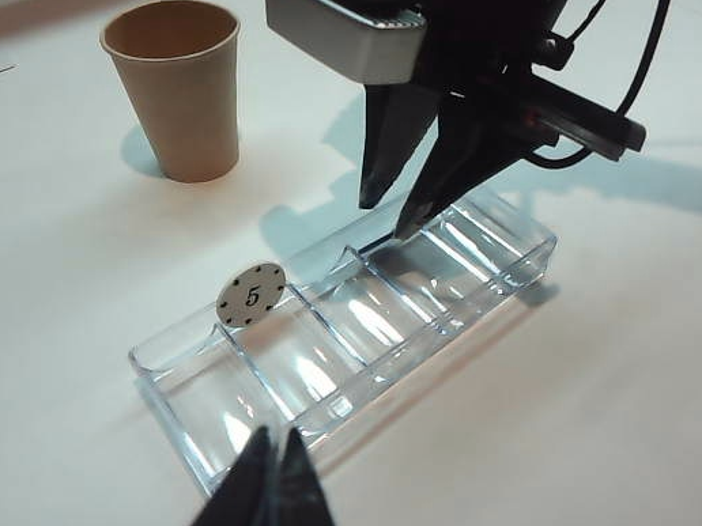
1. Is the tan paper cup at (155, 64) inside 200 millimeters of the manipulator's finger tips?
nope
